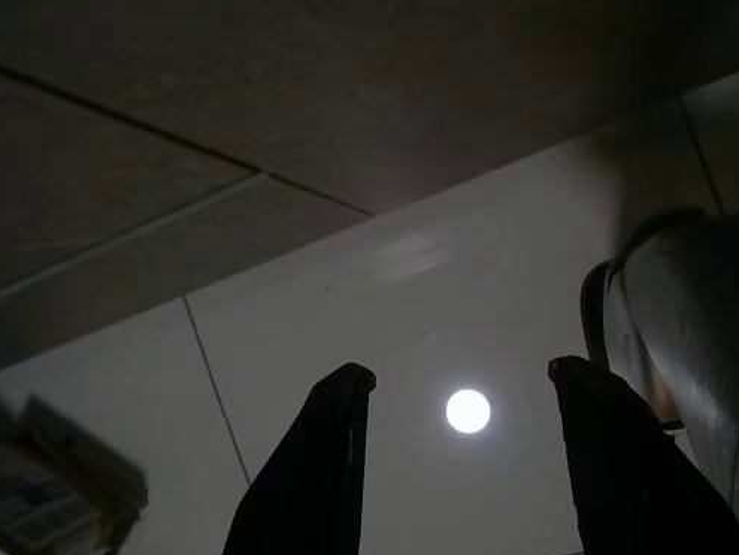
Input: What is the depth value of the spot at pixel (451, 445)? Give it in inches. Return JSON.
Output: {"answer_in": 25.4}
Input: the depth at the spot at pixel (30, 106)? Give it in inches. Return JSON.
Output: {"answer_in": 7.8}
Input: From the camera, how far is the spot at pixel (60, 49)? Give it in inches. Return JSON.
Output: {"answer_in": 6.8}
